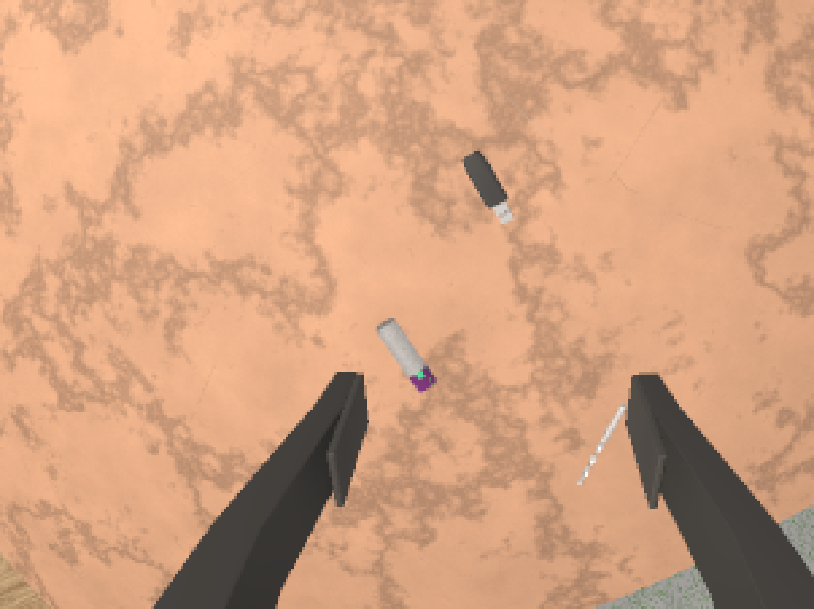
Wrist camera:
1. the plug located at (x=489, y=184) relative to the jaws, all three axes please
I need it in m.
I'd say 0.005 metres to the left, 0.005 metres up and 0.214 metres forward.
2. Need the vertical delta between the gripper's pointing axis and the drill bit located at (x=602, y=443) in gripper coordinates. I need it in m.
Move 0.172 metres down.
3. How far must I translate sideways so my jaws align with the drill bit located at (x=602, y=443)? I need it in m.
I'd say 0.073 metres to the right.
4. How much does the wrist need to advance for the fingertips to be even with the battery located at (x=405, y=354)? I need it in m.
The battery located at (x=405, y=354) is 0.204 metres ahead.
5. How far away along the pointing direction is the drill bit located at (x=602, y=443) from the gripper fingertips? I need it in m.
Close to 0.206 metres.
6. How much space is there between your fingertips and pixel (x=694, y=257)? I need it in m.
Close to 0.254 metres.
